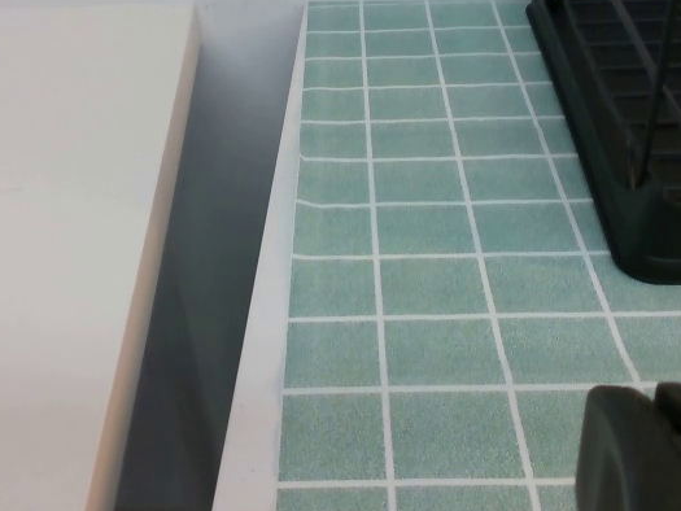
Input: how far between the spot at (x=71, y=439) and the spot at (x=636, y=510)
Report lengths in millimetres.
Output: 274 millimetres
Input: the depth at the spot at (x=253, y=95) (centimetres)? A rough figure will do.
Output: 67 centimetres
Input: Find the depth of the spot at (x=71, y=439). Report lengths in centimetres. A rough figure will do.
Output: 32 centimetres
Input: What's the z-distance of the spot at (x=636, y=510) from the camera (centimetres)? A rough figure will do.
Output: 8 centimetres
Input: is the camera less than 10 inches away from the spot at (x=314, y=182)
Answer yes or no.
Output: No
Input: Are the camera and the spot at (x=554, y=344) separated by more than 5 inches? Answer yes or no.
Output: Yes
